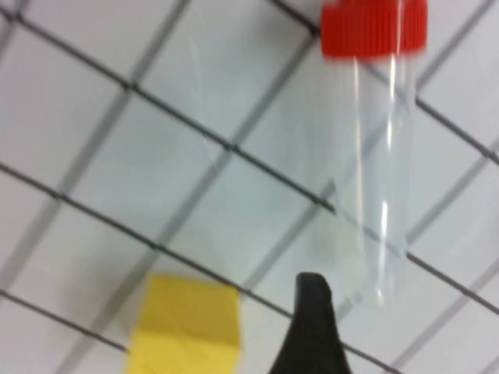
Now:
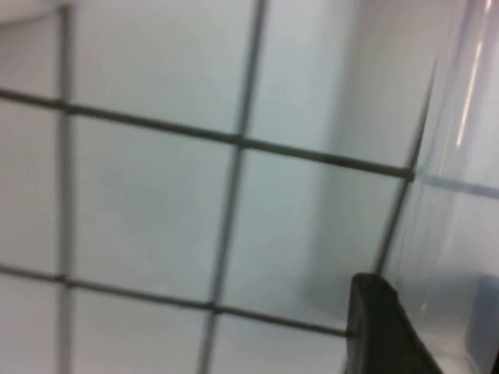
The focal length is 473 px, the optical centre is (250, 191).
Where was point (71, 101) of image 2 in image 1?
out of view
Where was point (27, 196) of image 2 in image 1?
[135, 18]
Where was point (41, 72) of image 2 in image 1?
out of view
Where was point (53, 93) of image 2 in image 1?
out of view
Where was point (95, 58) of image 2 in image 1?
out of view
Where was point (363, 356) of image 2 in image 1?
on the gripper
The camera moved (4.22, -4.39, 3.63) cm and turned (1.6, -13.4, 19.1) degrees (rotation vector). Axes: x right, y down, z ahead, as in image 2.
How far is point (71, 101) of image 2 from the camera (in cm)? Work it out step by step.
In image 1: out of view, so can't triangulate
Estimated depth ~ 11.6 cm
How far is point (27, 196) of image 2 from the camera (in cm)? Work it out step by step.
In image 1: (135, 18)
Lens distortion: small
Without the rotation = (135, 18) rotated by (-1.6, 13.4, -19.1) degrees = (201, 66)
Shift in x = 201 - 27 = 174 px
Pixels from centre = 201 - 250 = -49 px
Depth = (focal length * move right - pixels from centre * move ahead) / shift = (473 * 4.22 - (-49) * 3.63) / 174 = (1996.06 - (-177.87)) / 174 = 2173.93 / 174 = 12.5 cm
